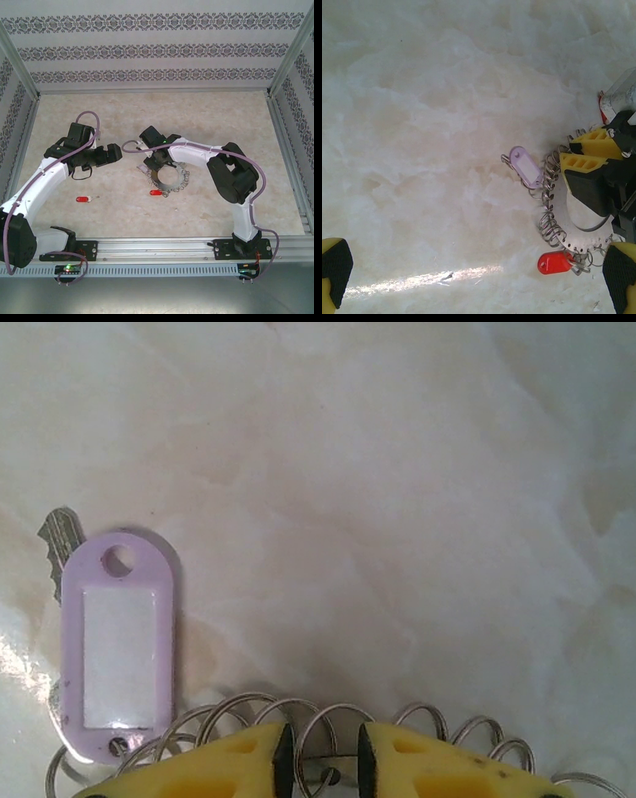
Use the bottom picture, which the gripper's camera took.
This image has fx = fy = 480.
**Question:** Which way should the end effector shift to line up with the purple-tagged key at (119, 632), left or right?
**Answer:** left

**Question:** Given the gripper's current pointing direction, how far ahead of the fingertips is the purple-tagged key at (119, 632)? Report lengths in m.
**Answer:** 0.015

